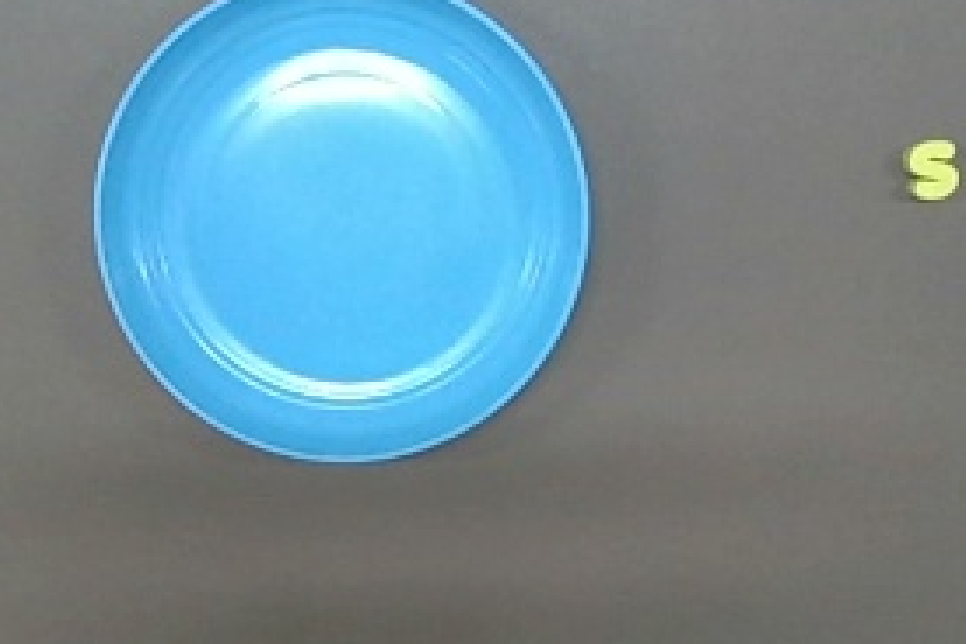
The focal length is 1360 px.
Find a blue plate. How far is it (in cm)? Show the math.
Location: (337, 187)
Opposite edges: (96, 215), (586, 215)
Apparent span = 586 - 96 = 490 px
Real span ≈ 19.6 cm
Depth = focal length * real span / apparent span = 1360 * 19.6 / 490 = 54.4 cm
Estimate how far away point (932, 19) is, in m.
0.558
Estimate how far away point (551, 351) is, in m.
0.572
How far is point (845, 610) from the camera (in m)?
0.582
